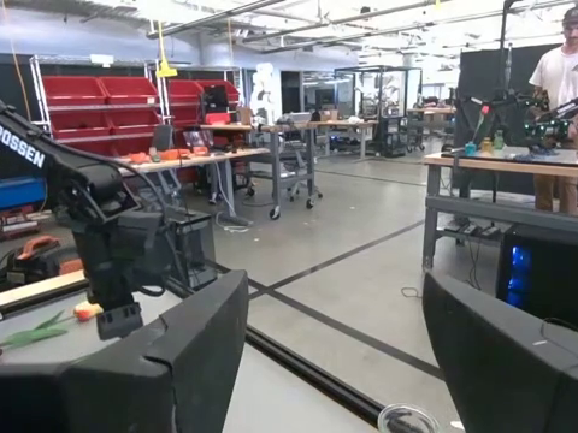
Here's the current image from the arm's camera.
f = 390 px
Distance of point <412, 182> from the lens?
5167 mm

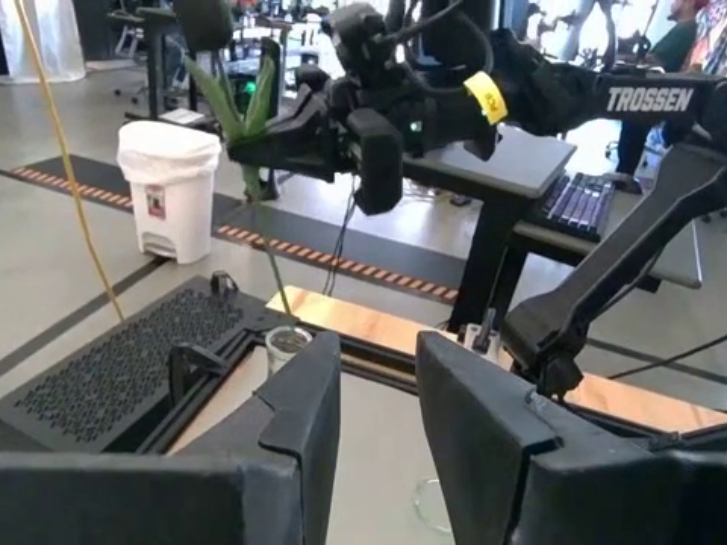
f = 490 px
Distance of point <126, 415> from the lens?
873 mm

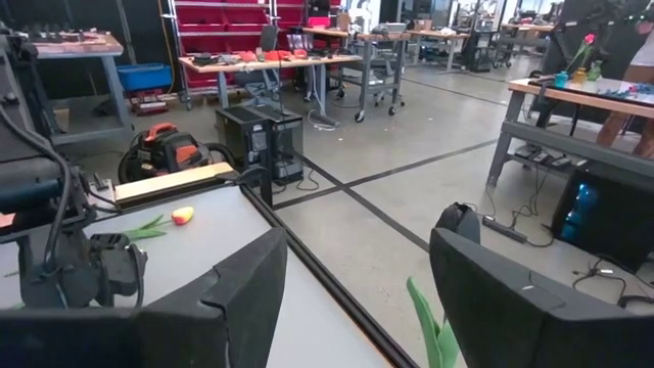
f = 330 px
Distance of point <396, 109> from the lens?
4325 mm

